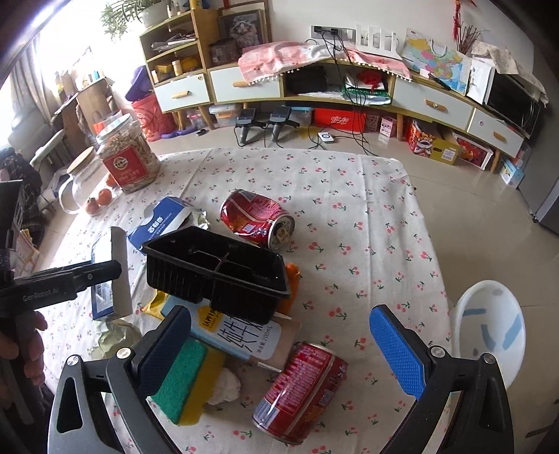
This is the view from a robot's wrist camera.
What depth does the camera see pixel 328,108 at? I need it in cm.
In this image, the depth of pixel 328,108 is roughly 95.6 centimetres.

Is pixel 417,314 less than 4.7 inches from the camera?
No

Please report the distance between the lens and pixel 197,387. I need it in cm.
From the lens, pixel 197,387 is about 14.4 centimetres away.

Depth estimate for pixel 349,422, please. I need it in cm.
The z-distance from the camera to pixel 349,422 is 14.9 centimetres.

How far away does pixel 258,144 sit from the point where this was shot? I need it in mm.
In this image, the depth of pixel 258,144 is roughly 992 millimetres.

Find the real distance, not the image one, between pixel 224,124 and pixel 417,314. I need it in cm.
The straight-line distance between pixel 224,124 and pixel 417,314 is 132.1 centimetres.

